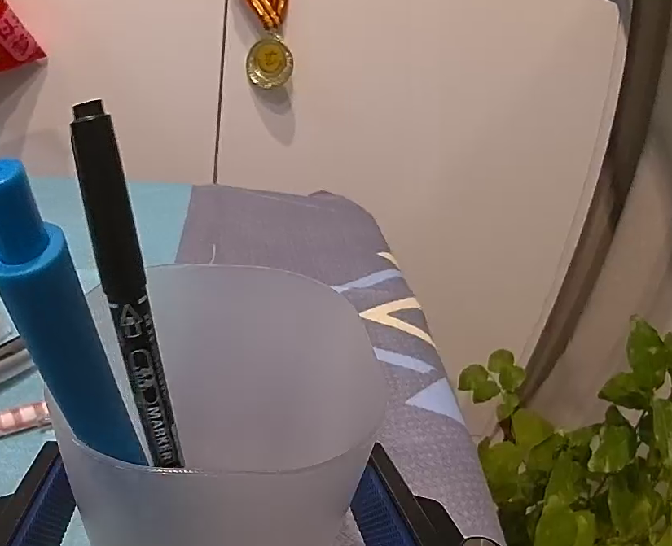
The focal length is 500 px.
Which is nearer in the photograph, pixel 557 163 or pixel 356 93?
pixel 356 93

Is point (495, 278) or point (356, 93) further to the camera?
point (495, 278)

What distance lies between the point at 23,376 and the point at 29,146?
507 millimetres

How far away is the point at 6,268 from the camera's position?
0.181 feet

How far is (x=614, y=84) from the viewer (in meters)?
0.593

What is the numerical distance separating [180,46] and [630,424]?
60.1 centimetres

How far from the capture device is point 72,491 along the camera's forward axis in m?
0.089

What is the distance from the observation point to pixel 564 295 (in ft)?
2.500

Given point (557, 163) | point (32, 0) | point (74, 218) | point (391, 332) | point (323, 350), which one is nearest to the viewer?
point (323, 350)

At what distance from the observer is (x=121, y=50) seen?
53.2cm

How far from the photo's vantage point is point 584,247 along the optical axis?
72.2 cm

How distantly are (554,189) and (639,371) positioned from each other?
1.132 ft

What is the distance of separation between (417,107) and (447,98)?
0.041 m

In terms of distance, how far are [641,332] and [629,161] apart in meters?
0.389

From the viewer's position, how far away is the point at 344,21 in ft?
1.789

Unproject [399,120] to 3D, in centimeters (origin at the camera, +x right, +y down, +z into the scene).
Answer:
(8.5, -18.9, 60.6)

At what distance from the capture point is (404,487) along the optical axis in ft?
0.321

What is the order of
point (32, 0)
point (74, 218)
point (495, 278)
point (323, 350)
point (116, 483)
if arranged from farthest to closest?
point (495, 278) > point (32, 0) > point (74, 218) > point (323, 350) > point (116, 483)

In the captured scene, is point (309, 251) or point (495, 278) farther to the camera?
point (495, 278)

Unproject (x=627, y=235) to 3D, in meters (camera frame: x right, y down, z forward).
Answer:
(0.460, -0.066, 0.687)

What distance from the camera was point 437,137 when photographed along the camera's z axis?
24.35 inches

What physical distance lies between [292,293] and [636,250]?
2.393 ft

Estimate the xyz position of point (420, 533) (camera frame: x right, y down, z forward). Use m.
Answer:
(0.018, 0.046, 0.083)
